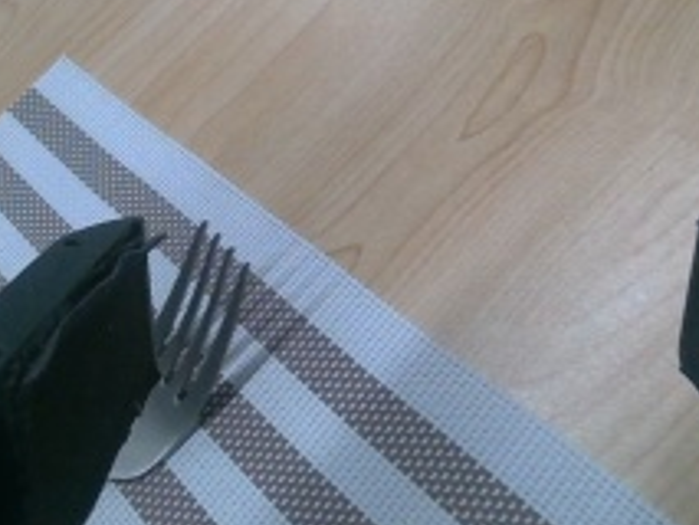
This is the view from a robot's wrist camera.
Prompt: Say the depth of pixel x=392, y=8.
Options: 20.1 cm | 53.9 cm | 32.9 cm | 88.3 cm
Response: 20.1 cm

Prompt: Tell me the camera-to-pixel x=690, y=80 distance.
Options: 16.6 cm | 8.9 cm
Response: 16.6 cm

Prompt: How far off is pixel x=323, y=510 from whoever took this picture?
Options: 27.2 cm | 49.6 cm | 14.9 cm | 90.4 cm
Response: 14.9 cm

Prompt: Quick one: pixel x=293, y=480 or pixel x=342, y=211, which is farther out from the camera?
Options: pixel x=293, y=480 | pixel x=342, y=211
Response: pixel x=342, y=211

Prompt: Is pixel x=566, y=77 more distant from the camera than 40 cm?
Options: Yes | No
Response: No

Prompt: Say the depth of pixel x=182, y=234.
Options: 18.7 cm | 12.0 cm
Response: 18.7 cm

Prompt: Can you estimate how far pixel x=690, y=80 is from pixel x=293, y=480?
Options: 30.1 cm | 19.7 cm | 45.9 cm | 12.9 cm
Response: 12.9 cm

